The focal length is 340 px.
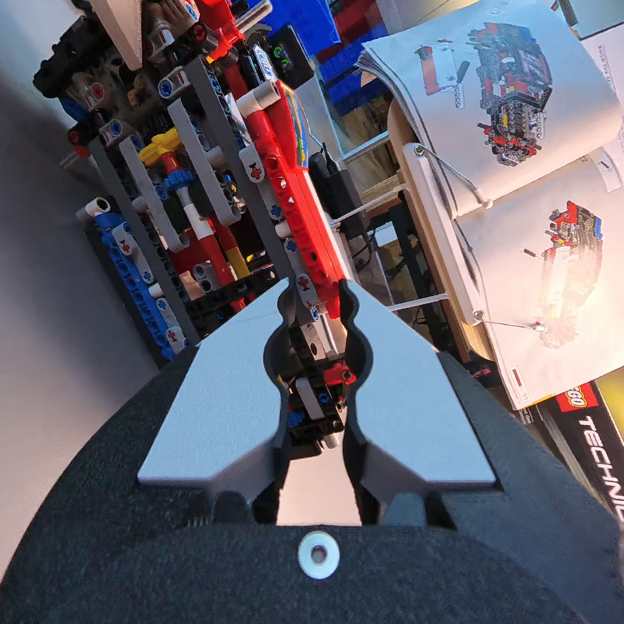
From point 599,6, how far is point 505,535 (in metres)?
4.58

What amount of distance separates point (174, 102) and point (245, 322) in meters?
0.11

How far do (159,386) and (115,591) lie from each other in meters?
0.04

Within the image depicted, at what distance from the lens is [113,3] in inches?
5.04

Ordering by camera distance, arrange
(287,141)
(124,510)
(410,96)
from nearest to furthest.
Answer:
(124,510), (287,141), (410,96)

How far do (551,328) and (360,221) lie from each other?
0.988 ft

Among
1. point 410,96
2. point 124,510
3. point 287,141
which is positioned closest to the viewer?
point 124,510

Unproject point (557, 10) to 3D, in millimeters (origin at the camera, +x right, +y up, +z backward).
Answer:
(2432, 2973, -3365)

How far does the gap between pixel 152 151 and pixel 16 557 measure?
15.0 centimetres

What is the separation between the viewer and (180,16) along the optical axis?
139 millimetres

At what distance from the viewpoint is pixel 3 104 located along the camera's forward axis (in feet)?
0.57

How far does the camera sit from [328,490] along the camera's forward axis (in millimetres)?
303

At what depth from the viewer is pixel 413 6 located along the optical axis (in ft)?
12.31

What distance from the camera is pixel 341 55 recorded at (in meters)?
4.45

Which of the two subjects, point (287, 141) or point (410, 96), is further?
point (410, 96)

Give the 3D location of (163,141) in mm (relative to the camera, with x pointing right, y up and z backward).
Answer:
(-65, 74, -153)

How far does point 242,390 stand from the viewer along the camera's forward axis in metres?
0.08

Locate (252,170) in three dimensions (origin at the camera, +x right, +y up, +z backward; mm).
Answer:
(-24, 57, -141)

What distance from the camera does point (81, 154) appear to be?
17.5 centimetres

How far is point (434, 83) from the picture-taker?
0.35 m

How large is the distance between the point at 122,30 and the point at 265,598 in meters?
0.18

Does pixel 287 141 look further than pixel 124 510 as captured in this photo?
Yes
